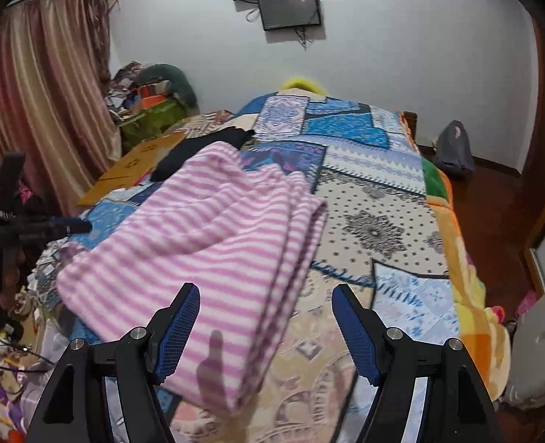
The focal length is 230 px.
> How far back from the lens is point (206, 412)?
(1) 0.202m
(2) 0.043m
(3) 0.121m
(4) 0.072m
3
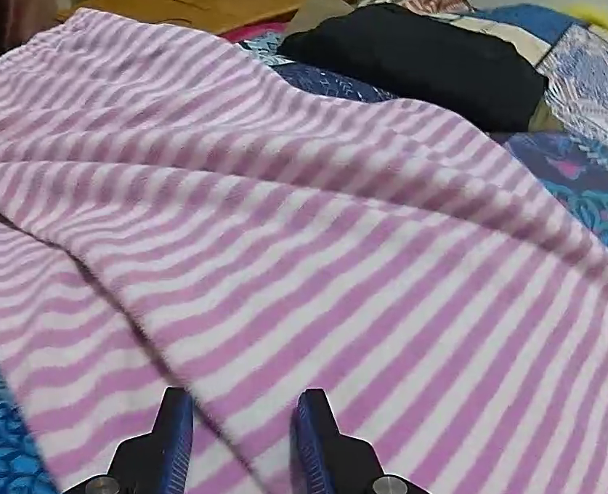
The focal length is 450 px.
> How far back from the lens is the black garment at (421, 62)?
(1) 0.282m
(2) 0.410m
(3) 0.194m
2
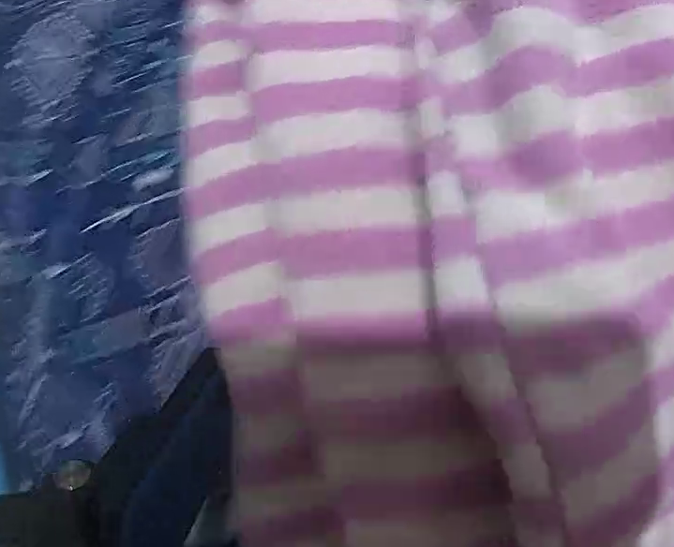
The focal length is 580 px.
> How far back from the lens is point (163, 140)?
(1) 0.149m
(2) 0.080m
1
